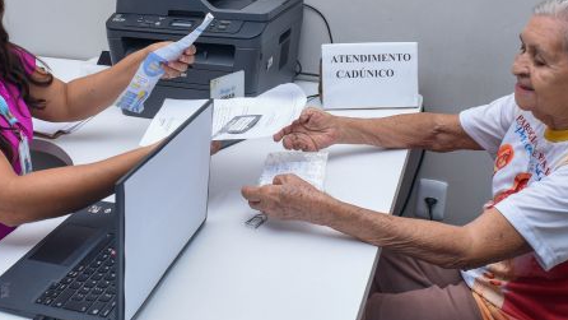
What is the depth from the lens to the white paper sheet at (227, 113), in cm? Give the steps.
Opposite edges: (146, 129), (305, 107)
Real size across the view ≈ 37.4 cm
Size in pixels = √((305 − 146)² + (129 − 107)²) = 161 px
Focal length ≈ 600 px
Distance from the camera = focal length × real size ÷ size in pixels = 600 × 37.4 ÷ 161 = 139.4 cm
